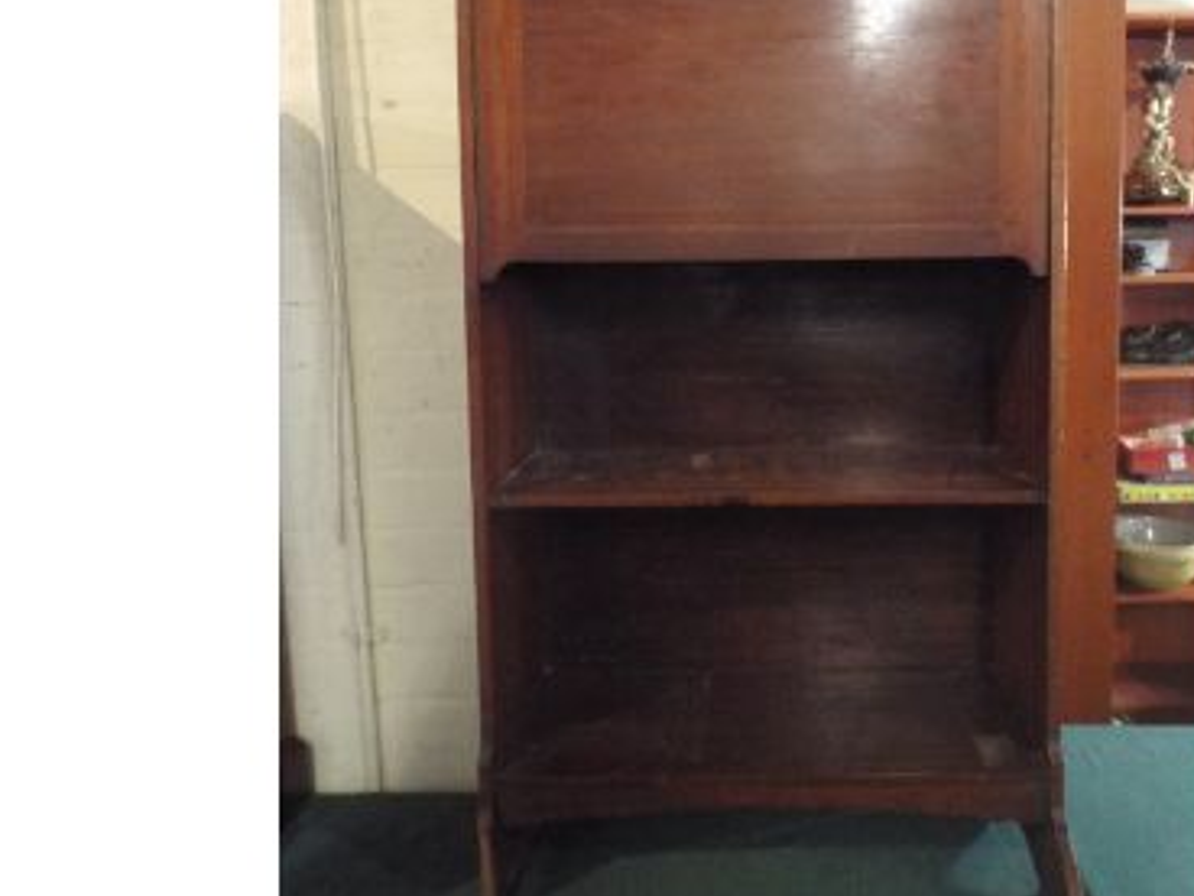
- the shelf of the cabinet located at (760, 738) longest visible dimension: 0.7m
- lens-to-shelf of the cabinet located at (760, 738) distance: 1.3m
